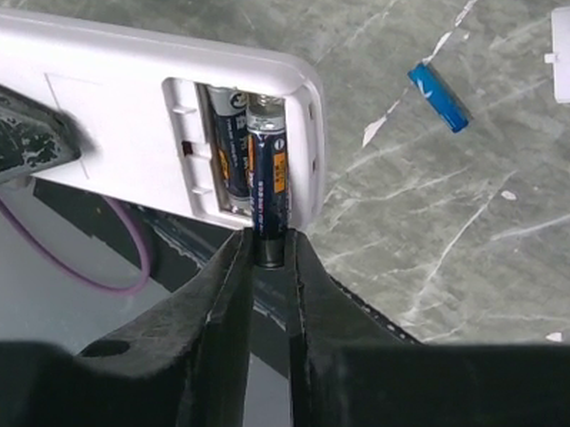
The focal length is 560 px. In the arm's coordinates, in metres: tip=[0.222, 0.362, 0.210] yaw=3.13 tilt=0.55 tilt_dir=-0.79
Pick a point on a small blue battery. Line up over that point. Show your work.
Small blue battery: pixel (426, 80)
Where the gripper would land: (269, 239)
Gap right in the image ≈ 0.004 m
Gap up in the image ≈ -0.017 m, after correcting for the viewing angle (in raw pixels, the point is above the landing spot)
Image right, in the arm's axes = (cos(yaw), sin(yaw)) = (cos(3.13), sin(3.13)) = (-1.000, 0.012)
Image up, in the arm's axes = (-sin(yaw), cos(yaw)) = (-0.012, -1.000)
Move = gap right * image right + gap up * image up = 0.004 * (-1.000, 0.012) + (-0.017) * (-0.012, -1.000) = (-0.004, 0.017) m
Goal = tip + move = (0.222, 0.362) + (-0.004, 0.017) = (0.218, 0.379) m
Distance to move = sqrt((-0.004)^2 + 0.017^2) = 0.017 m
Lined up to begin with (within 0.02 m)? 0.017 < 0.02, so yes
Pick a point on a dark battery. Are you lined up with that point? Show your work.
Dark battery: pixel (267, 109)
Where the gripper would land: (269, 239)
Gap right in the image ≈ 0.002 m
Gap up in the image ≈ 0.038 m
Image right, in the arm's axes = (cos(yaw), sin(yaw)) = (cos(3.13), sin(3.13)) = (-1.000, 0.012)
Image up, in the arm's axes = (-sin(yaw), cos(yaw)) = (-0.012, -1.000)
Move = gap right * image right + gap up * image up = 0.002 * (-1.000, 0.012) + 0.038 * (-0.012, -1.000) = (-0.002, -0.038) m
Goal = tip + move = (0.222, 0.362) + (-0.002, -0.038) = (0.220, 0.324) m
Distance to move = sqrt((-0.002)^2 + (-0.038)^2) = 0.038 m
Lined up (within 0.02 m)? 0.038 >= 0.02, so no
